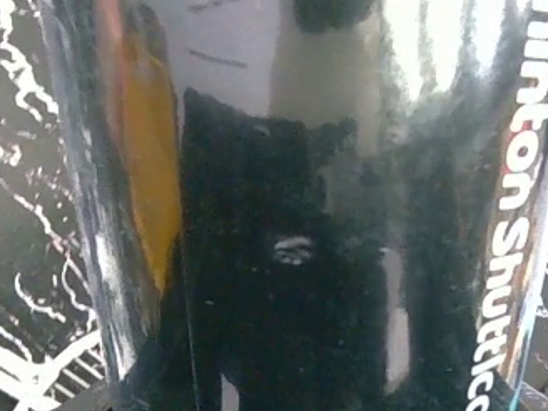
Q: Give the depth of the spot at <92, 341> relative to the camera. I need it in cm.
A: 39.4 cm.
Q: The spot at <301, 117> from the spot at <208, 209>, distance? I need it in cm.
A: 1.5 cm.
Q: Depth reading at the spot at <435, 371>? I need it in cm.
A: 7.7 cm.
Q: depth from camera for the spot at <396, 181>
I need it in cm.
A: 6.9 cm.
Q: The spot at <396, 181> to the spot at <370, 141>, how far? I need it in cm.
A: 0.5 cm.
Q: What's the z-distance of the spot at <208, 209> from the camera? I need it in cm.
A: 7.2 cm.
